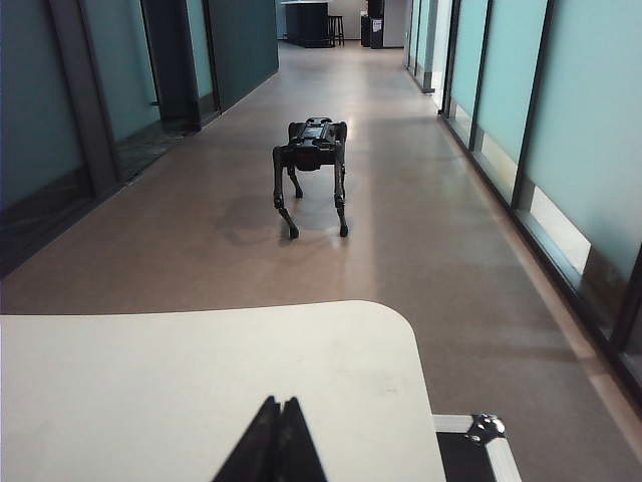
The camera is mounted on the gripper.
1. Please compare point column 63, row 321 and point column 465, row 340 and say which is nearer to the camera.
Going with point column 63, row 321.
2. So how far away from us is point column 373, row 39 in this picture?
That's 24.0 feet.
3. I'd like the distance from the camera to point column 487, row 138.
Depth: 9.2 feet.
